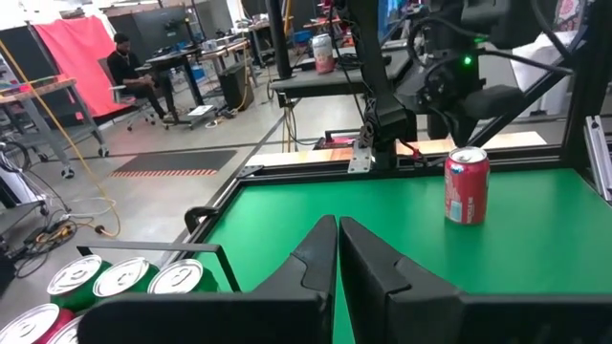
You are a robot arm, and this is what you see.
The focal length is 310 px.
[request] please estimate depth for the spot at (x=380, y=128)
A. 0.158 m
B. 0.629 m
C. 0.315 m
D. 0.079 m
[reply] B. 0.629 m
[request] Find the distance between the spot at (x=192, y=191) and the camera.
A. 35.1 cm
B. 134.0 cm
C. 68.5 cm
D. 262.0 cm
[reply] D. 262.0 cm
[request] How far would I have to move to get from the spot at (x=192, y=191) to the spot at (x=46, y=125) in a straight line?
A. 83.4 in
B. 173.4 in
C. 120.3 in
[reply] A. 83.4 in
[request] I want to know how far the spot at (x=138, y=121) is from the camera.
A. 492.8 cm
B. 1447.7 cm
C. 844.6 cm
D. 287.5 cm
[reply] A. 492.8 cm
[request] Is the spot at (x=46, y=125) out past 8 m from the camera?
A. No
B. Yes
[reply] A. No
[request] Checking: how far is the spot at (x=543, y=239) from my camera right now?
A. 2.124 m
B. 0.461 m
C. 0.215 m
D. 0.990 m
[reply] B. 0.461 m
